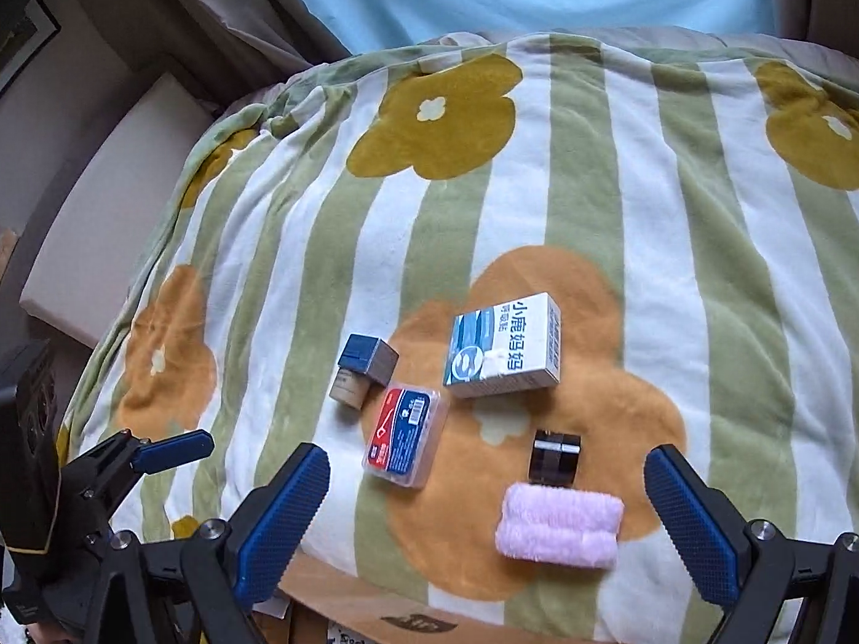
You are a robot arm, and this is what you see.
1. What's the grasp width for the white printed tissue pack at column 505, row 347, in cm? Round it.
8 centimetres
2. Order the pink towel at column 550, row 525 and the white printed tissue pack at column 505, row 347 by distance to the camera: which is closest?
the pink towel
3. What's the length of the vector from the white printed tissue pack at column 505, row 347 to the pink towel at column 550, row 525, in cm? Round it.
12 centimetres
